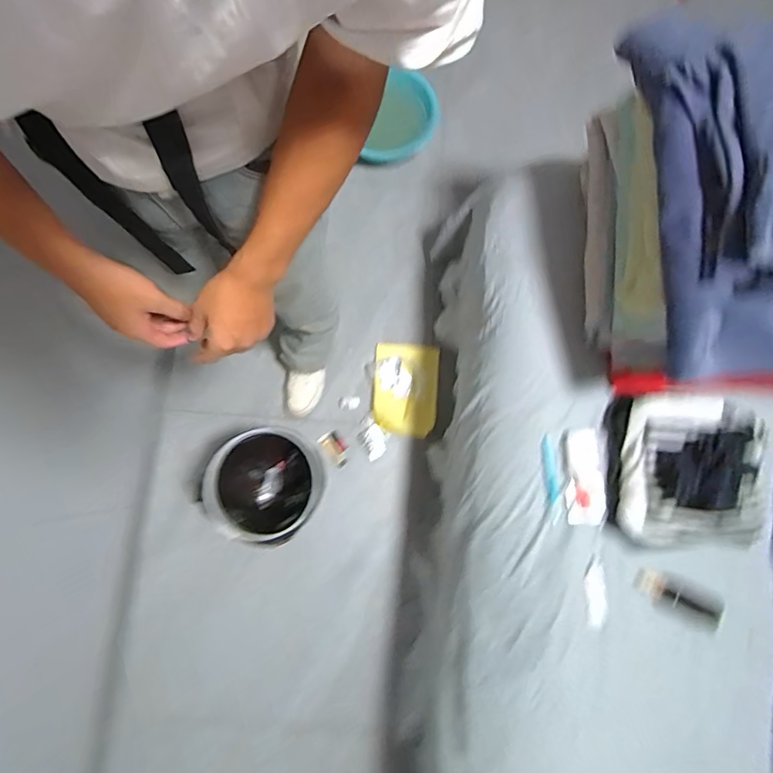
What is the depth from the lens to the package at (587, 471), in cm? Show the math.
Edges: (584, 428), (585, 525)
Physical size across the view: about 17.1 cm
Size in the image = sqrt((585 - 584)^2 + (525 - 428)^2) = 97 px
Focal length: about 440 px
Depth = focal length * physical size / size in the image = 440 * 17.1 / 97 = 77.6 cm
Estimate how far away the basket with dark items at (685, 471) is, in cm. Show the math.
Edges: (607, 436), (766, 436)
Physical size across the view: about 26.7 cm
Size in the image = 766 - 607 = 159 px
Depth = focal length * physical size / size in the image = 440 * 26.7 / 159 = 73.9 cm
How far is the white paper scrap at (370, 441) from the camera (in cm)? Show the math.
Edges: (365, 424), (381, 456)
Physical size across the view: about 10.4 cm
Size in the image = sqrt((381 - 365)^2 + (456 - 424)^2) = 36 px
Depth = focal length * physical size / size in the image = 440 * 10.4 / 36 = 127.1 cm
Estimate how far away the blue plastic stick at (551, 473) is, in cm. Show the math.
Edges: (547, 434), (555, 522)
Physical size across the view: about 16.1 cm
Size in the image = sqrt((555 - 547)^2 + (522 - 434)^2) = 88 px
Depth = focal length * physical size / size in the image = 440 * 16.1 / 88 = 80.5 cm
